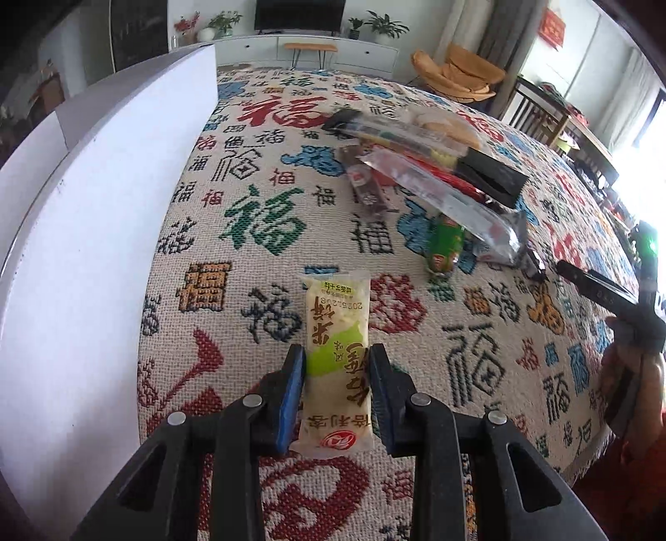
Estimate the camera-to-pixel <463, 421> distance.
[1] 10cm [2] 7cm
[2] 7cm
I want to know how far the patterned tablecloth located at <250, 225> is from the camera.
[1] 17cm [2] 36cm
[1] 17cm
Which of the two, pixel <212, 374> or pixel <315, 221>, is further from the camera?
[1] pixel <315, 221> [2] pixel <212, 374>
[1] pixel <315, 221>
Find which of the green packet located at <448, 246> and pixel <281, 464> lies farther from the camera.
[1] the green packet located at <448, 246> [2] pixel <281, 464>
[1] the green packet located at <448, 246>
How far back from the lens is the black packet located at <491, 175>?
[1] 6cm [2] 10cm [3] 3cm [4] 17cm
[4] 17cm
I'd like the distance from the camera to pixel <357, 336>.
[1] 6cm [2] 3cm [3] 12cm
[3] 12cm
